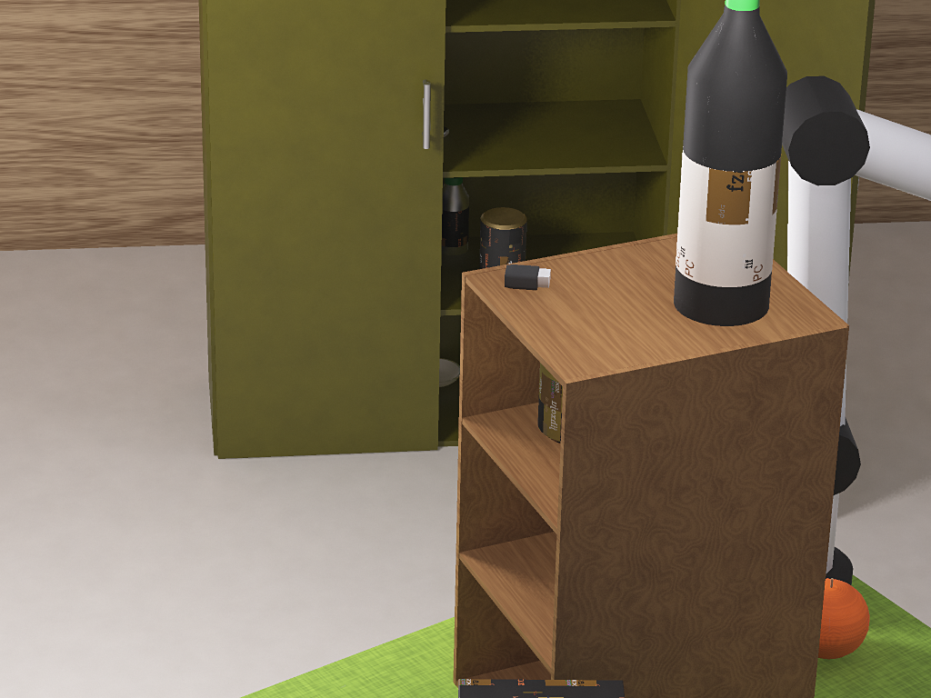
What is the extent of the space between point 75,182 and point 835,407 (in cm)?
277.5

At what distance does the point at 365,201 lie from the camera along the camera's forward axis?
4.448m

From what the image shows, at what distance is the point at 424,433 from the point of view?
4.658 metres

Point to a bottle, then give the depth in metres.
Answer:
[730,172], 2.562 metres

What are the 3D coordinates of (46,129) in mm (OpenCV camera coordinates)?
(-745, -391, 5167)

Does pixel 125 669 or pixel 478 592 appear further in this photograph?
pixel 125 669

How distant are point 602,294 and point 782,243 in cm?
172.0

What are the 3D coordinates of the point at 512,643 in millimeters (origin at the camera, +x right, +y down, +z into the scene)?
(47, 299, 2942)

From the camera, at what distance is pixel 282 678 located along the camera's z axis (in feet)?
13.506

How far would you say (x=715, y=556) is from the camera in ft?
8.855

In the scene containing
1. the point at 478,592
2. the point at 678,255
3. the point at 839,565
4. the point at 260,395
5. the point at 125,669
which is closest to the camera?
the point at 678,255

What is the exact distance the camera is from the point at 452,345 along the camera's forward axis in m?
4.894

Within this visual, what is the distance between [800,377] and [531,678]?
1.607 feet

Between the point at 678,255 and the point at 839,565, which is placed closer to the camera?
the point at 678,255

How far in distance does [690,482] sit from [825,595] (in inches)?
14.79

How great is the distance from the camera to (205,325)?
5.036 meters

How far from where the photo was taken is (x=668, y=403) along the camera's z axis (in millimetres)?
2593

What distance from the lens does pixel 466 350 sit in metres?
2.753
